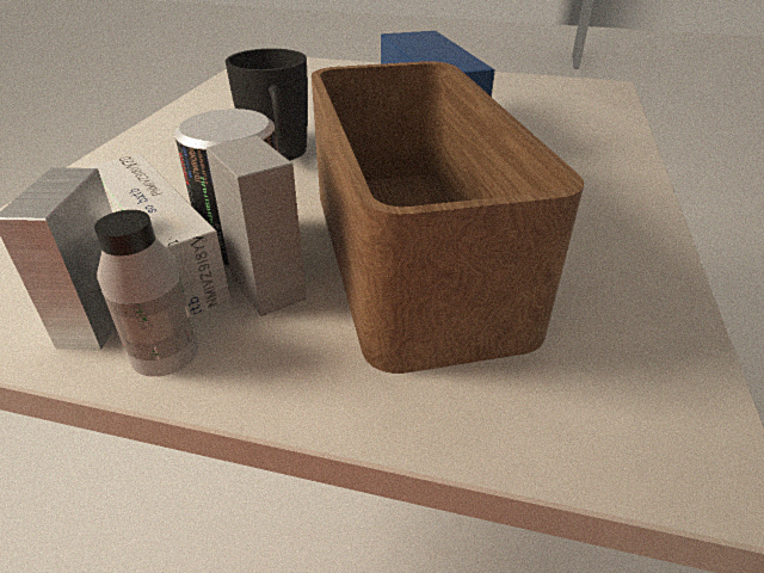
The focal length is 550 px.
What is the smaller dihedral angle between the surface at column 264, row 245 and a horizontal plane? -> Approximately 90°.
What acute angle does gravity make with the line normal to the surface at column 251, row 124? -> Approximately 0°.
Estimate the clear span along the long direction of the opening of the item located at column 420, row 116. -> Approximately 25.8 cm.
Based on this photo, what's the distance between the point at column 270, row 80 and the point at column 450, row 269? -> Approximately 34.6 cm.
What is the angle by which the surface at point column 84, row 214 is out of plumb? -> Approximately 0°.
